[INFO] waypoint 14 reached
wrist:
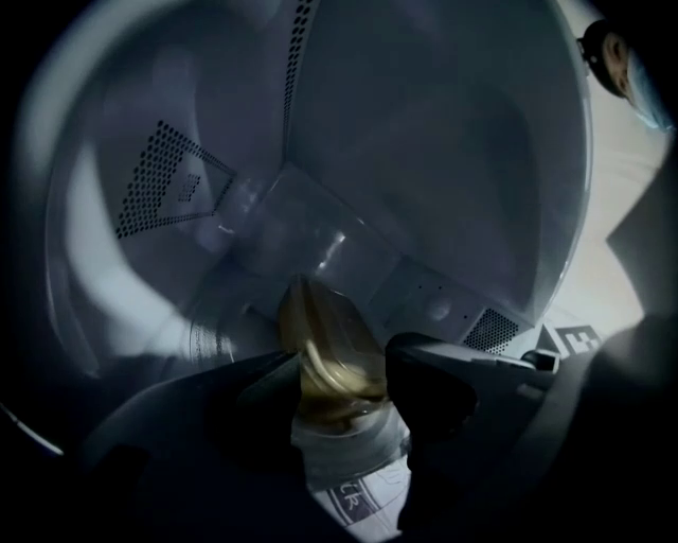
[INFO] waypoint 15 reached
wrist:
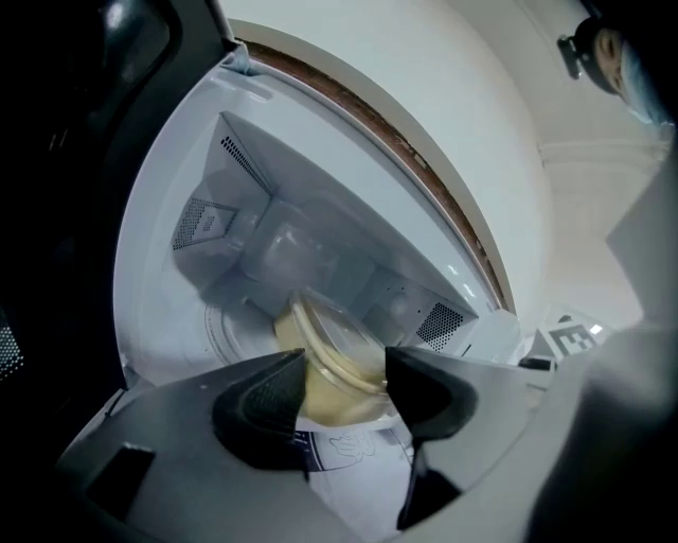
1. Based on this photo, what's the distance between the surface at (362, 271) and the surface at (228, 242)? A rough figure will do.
Roughly 290 mm
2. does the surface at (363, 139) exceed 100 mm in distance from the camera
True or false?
False
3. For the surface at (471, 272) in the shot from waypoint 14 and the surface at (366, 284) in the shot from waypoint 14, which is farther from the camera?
The surface at (366, 284) in the shot from waypoint 14
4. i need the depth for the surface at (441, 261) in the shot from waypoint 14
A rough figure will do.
Roughly 208 mm
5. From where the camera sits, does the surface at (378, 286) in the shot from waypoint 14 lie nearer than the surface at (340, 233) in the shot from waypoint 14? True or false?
False
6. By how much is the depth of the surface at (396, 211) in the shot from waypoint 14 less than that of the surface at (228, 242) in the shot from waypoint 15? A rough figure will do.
64 mm
